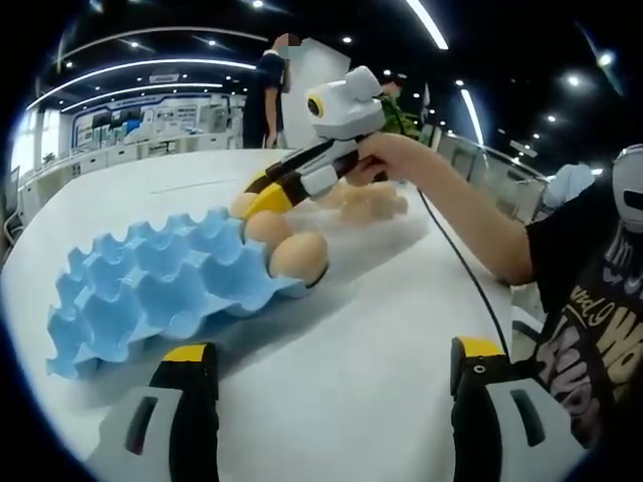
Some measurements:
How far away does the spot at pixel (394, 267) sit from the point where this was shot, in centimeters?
24.2 centimeters
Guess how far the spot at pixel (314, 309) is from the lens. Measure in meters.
0.166 meters
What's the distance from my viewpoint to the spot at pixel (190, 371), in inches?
2.6 inches
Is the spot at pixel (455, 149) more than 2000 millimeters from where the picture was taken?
yep
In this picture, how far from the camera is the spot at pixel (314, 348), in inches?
5.2 inches
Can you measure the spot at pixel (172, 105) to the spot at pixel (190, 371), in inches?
244.8 inches
